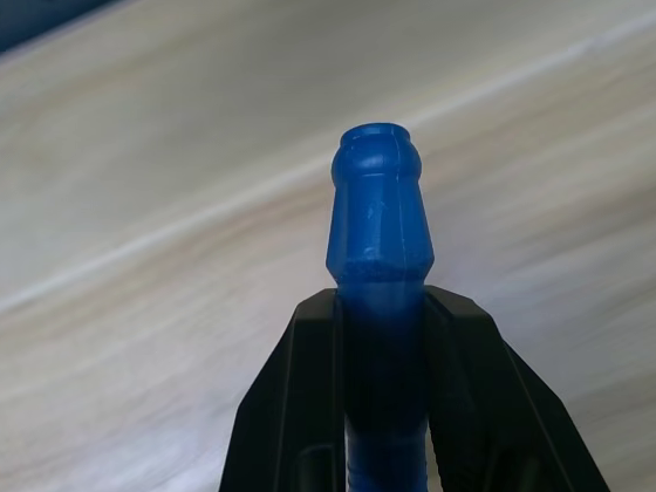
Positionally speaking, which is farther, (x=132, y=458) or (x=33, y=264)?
(x=33, y=264)

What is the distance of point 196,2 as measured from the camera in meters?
0.205

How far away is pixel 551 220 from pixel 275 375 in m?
0.116

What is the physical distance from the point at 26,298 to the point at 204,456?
0.328 feet

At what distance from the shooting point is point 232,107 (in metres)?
0.187

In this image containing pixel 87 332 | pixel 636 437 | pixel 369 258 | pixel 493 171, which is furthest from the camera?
pixel 87 332

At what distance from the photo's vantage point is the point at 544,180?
152 millimetres

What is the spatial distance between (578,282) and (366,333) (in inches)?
3.59

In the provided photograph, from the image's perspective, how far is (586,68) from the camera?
6.26 inches

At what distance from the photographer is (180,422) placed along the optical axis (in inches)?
6.23

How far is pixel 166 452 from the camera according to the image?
15.7cm

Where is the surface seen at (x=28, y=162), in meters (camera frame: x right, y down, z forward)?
(-0.130, -0.037, 0.205)

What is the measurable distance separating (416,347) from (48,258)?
167mm

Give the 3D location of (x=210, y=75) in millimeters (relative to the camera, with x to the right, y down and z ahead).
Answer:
(-48, -70, 194)

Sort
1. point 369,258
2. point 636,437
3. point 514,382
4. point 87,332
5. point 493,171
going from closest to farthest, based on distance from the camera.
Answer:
point 514,382 → point 369,258 → point 636,437 → point 493,171 → point 87,332

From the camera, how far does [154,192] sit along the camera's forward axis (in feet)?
0.608

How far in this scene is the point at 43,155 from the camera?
8.02 inches

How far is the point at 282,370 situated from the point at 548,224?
11.5cm

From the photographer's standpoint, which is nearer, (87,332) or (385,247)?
(385,247)

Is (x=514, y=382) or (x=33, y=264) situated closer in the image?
(x=514, y=382)

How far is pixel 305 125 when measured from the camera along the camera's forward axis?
178 mm

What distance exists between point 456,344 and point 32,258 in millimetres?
186

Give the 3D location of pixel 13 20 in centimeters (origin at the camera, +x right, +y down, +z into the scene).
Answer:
(-13.5, -9.7, 20.3)
